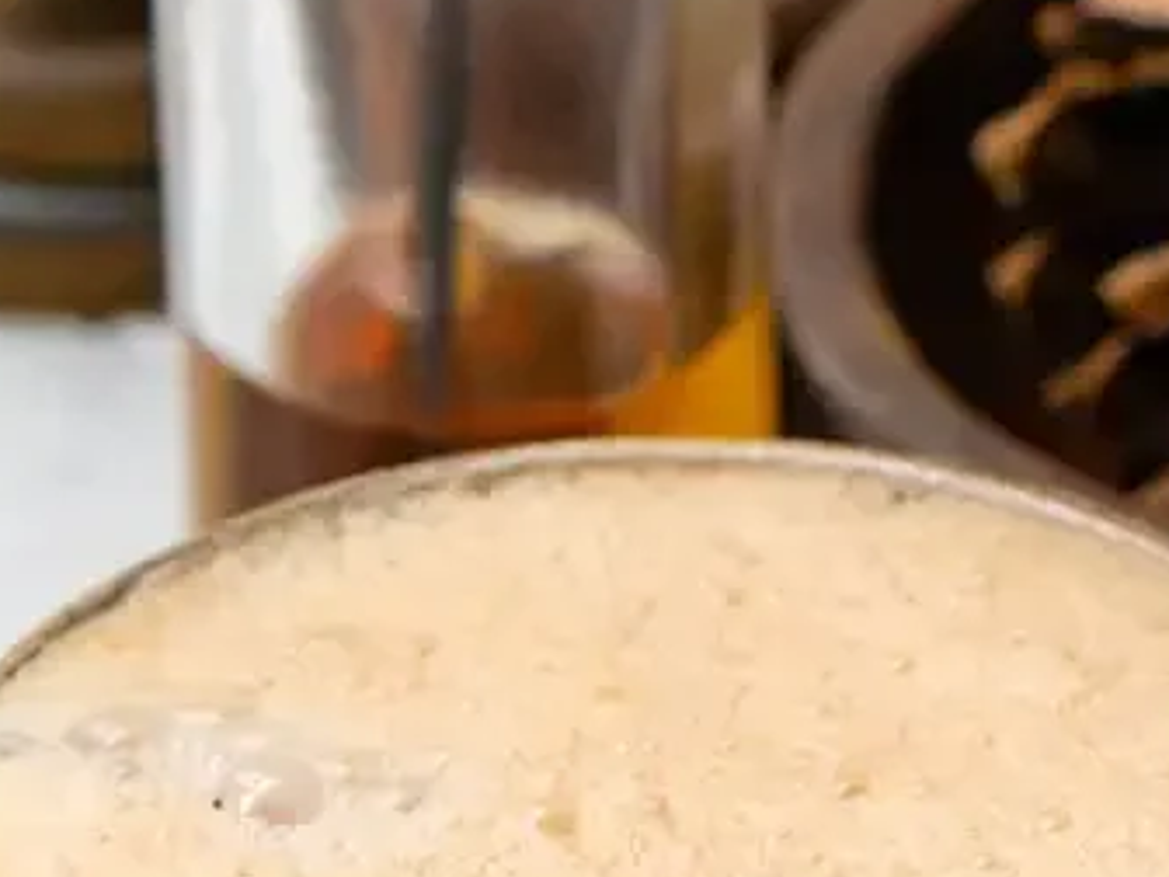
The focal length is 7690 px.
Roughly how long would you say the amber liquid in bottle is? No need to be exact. ~43 millimeters
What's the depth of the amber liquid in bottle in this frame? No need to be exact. ~562 millimeters
